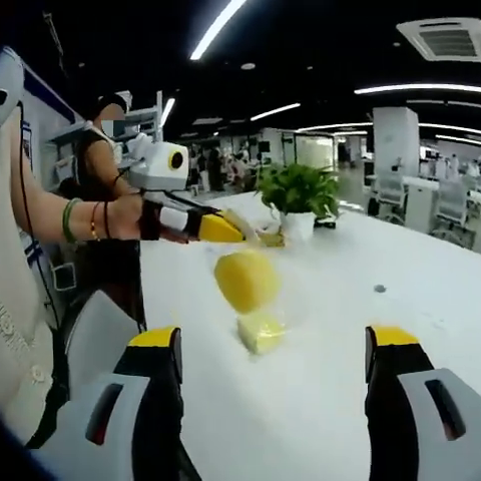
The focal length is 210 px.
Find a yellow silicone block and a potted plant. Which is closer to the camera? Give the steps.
Yellow silicone block: pixel (248, 280), depth ≈ 22.7 cm
Potted plant: pixel (302, 190), depth ≈ 79.4 cm
Compare the depths: 22.7 < 79.4
Closer to the camera: yellow silicone block
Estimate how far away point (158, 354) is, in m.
0.074
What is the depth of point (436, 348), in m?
0.313
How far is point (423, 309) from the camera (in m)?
0.435
